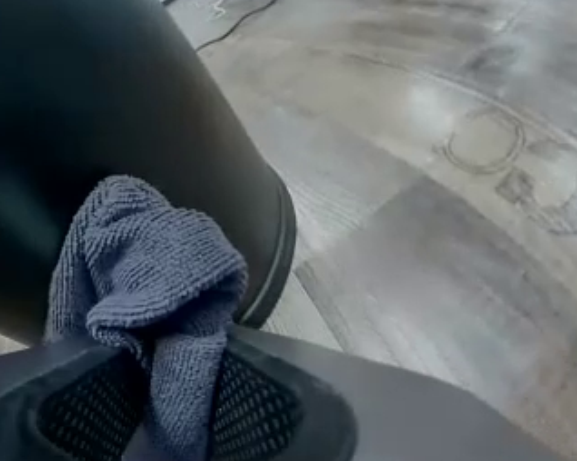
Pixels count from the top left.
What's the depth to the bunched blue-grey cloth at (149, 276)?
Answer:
0.059 m
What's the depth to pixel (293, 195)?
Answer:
0.208 m
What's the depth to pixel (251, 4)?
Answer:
0.604 m
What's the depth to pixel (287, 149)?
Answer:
0.237 m
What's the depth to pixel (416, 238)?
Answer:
0.161 m
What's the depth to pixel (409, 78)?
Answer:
0.233 m
